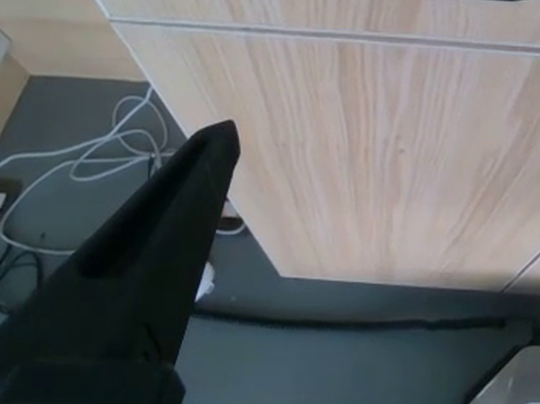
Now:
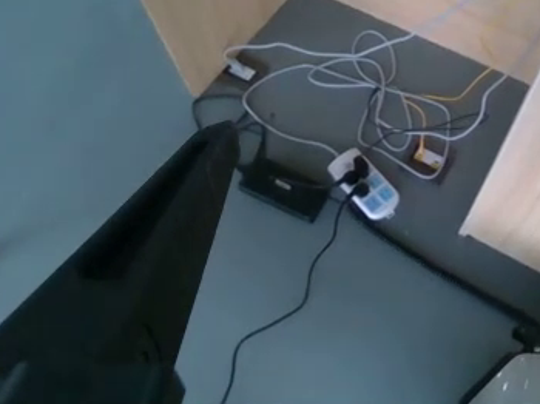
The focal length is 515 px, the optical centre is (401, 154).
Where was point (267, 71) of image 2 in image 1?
[21, 188]
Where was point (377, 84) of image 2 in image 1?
[150, 153]
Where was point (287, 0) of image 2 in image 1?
[19, 98]
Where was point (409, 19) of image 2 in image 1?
hidden
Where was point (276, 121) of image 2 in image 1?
[49, 240]
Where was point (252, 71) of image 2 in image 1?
[1, 195]
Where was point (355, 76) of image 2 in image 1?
[124, 154]
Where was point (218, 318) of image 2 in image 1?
out of view
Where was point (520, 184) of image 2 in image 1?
[282, 229]
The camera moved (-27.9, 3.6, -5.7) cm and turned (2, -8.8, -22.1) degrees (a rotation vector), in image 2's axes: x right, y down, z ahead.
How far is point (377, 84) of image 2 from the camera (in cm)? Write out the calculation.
In image 1: (150, 153)
Lens distortion: small
Corrected for the turn = (150, 153) rotated by (-2, 8.8, 22.1) degrees = (254, 96)
Shift in x = 254 − 377 = -123 px
Pixels from centre = 254 − 401 = -147 px
Depth = (focal length × move right − pixels from centre × move ahead) ÷ shift = (515 × (-27.9) − (-147) × (-5.7)) ÷ (-123) = (-14368.5 − 837.9) ÷ (-123) = -15206.4 ÷ (-123) = 123.6 cm
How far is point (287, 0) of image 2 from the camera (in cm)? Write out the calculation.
In image 1: (19, 98)
Lens distortion: small
Corrected for the turn = (19, 98) rotated by (-2, 8.8, 22.1) degrees = (170, 8)
Shift in x = 170 − 287 = -117 px
Pixels from centre = 170 − 401 = -231 px
Depth = (focal length × move right − pixels from centre × move ahead) ÷ shift = (515 × (-27.9) − (-231) × (-5.7)) ÷ (-117) = (-14368.5 − 1316.7) ÷ (-117) = -15685.2 ÷ (-117) = 134.1 cm
